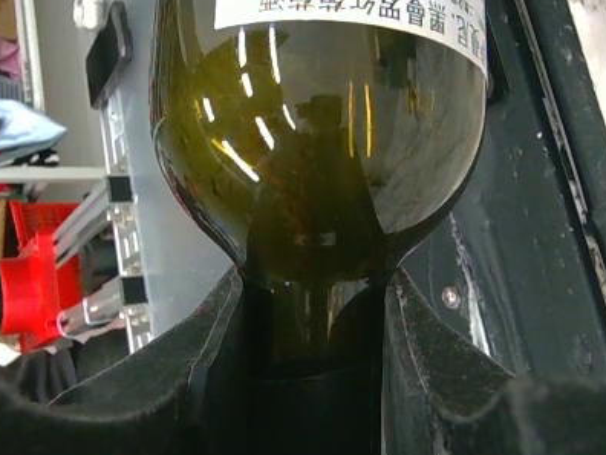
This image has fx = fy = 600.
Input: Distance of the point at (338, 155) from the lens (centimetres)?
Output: I'd say 10.4 cm.
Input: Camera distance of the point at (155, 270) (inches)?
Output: I'd estimate 25.7 in.
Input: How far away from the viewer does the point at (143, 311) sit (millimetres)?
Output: Roughly 675 mm from the viewpoint.
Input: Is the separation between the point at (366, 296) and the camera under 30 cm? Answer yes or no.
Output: Yes.
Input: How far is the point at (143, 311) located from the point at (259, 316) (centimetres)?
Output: Around 58.0 cm, point to point.
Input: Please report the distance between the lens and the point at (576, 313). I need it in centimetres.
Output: About 25.6 cm.
